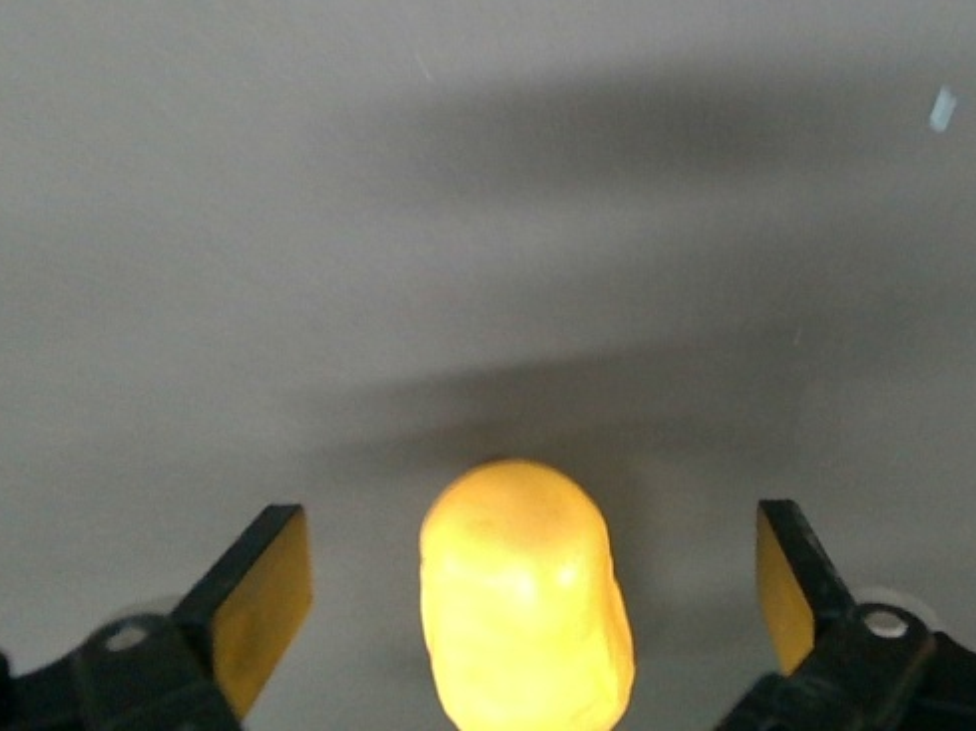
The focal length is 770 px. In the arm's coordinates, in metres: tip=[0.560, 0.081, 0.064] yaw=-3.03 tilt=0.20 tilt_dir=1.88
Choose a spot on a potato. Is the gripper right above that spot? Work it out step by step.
Potato: at (524, 598)
Where the gripper would land: (539, 403)
Offset right in the image ≈ -0.005 m
Offset up in the image ≈ -0.032 m
Image right, in the arm's axes = (cos(yaw), sin(yaw)) = (cos(-3.03), sin(-3.03)) = (-0.994, -0.111)
Image up, in the arm's axes = (-sin(yaw), cos(yaw)) = (0.111, -0.994)
Move = offset right · image right + offset up · image up = -0.005 · (-0.994, -0.111) + (-0.032) · (0.111, -0.994) = (0.001, 0.032) m
New position = tip + move = (0.560, 0.081) + (0.001, 0.032) = (0.561, 0.113) m
Distance to move = √(0.001² + 0.032²) = 0.032 m
Lined up (within 0.02 m)? 0.032 ≥ 0.02, so no
